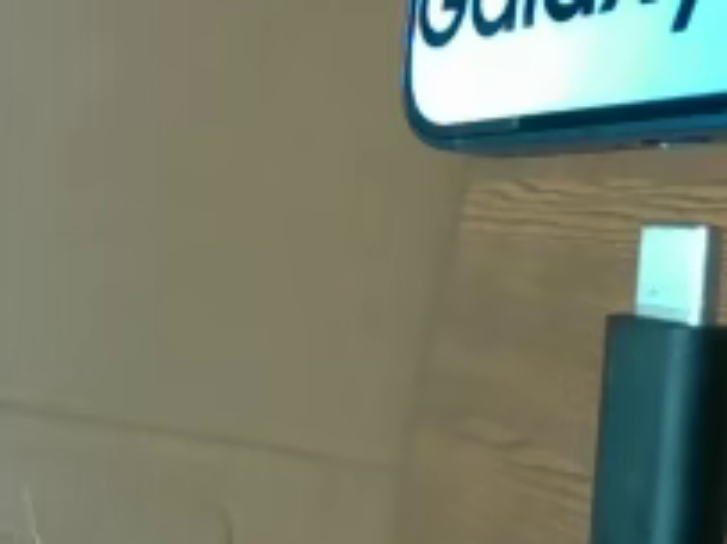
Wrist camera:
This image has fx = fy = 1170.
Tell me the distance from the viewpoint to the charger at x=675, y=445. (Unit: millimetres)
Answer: 84
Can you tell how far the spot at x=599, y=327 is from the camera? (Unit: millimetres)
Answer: 661
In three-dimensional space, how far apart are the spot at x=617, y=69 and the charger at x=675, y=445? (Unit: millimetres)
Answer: 29
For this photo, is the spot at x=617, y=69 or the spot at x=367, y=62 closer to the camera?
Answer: spot at x=617, y=69
